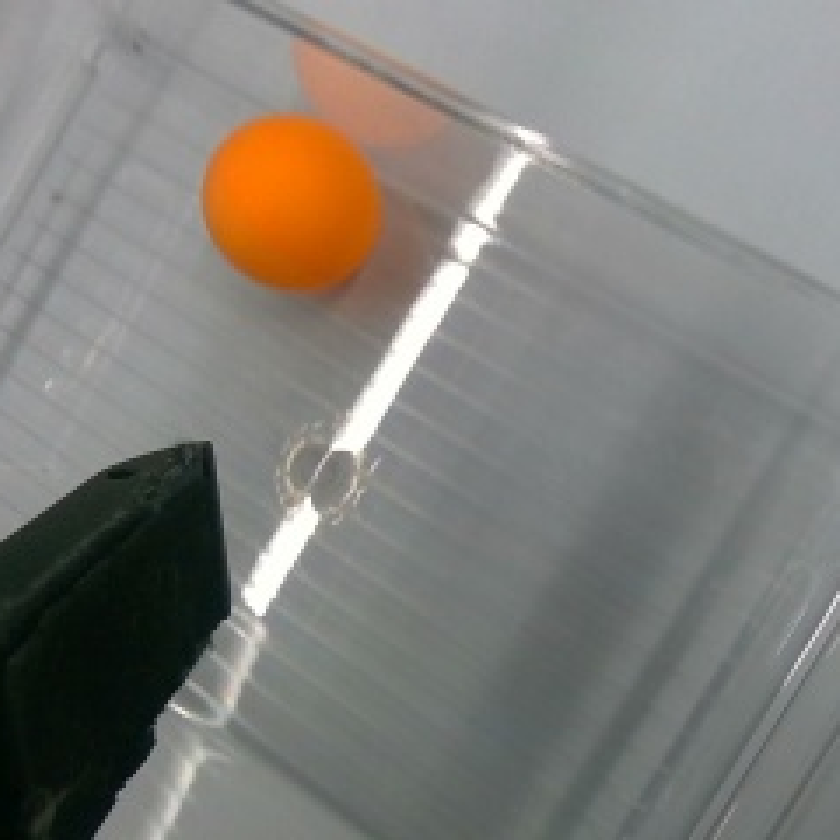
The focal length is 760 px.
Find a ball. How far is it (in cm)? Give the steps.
Location: (295, 201)
Endpoints: (201, 203), (383, 203)
Size in the image = 383 − 201 = 182 px
Physical size ≈ 4.1 cm
Distance from the camera = focal length × physical size / size in the image = 760 × 4.1 / 182 = 17.1 cm
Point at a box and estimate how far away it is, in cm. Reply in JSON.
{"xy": [698, 579], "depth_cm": 18.7}
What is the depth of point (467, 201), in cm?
20.2
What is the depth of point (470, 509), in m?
0.20
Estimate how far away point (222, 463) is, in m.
0.21
